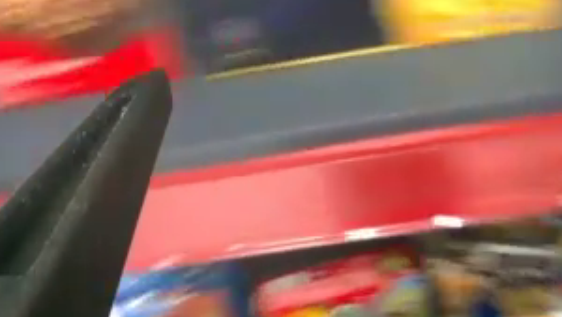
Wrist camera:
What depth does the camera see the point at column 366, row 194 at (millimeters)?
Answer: It's about 239 millimeters away.
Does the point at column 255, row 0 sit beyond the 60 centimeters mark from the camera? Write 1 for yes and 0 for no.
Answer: 0
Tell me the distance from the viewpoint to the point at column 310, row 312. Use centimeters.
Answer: 54.3 centimeters from the camera.
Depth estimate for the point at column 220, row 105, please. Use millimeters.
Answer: Roughly 268 millimeters from the viewpoint.
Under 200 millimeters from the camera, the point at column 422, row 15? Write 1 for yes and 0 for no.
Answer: 0
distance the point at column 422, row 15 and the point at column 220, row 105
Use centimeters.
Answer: ~9.4 centimeters
